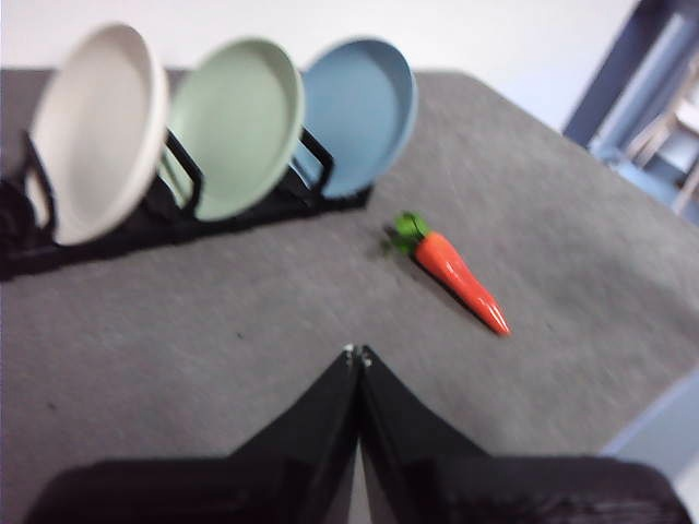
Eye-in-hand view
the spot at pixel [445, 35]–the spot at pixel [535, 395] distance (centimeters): 86.7
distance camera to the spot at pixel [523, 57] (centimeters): 128.6
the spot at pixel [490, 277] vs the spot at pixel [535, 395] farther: spot at pixel [490, 277]
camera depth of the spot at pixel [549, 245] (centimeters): 69.9
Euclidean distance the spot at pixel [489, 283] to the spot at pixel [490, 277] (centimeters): 1.2
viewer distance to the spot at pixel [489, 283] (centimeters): 59.7
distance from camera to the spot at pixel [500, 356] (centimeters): 51.2
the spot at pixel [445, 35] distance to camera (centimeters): 108.5
